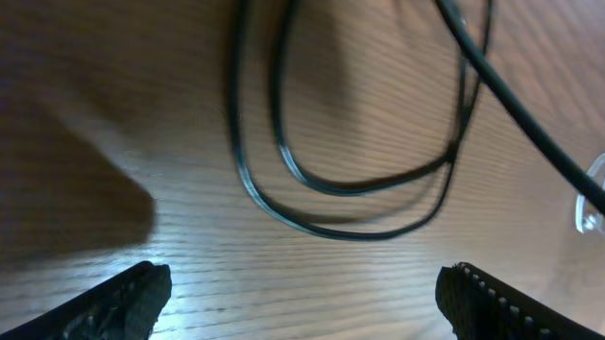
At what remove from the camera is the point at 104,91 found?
0.090 meters

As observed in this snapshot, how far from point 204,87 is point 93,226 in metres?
0.056

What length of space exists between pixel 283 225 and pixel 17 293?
89mm

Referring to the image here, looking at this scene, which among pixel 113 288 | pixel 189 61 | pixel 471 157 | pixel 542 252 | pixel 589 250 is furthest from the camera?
pixel 589 250

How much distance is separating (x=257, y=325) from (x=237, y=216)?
5.8 centimetres

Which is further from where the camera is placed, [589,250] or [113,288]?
[589,250]

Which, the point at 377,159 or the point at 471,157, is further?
the point at 471,157

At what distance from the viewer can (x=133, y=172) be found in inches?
3.93

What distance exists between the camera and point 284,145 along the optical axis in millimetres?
127

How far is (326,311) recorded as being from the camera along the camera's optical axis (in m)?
0.170

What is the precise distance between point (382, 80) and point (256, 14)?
0.222ft

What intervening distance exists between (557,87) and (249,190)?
0.913ft

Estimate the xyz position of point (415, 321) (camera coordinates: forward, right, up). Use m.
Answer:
(0.228, 0.083, -0.112)

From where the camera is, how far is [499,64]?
19.9 centimetres

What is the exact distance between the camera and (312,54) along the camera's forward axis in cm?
12.3

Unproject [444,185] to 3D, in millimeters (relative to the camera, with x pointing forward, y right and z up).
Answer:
(199, 91, -10)

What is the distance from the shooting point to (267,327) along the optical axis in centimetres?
14.9

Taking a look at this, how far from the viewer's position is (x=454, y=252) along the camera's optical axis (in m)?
0.231

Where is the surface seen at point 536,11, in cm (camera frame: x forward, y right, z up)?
(20.6, 15.7, 10.7)

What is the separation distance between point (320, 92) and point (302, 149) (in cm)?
2.5

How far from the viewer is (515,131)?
0.233m

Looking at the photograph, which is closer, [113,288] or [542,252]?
[113,288]

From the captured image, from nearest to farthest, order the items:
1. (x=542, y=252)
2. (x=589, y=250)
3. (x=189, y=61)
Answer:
1. (x=189, y=61)
2. (x=542, y=252)
3. (x=589, y=250)
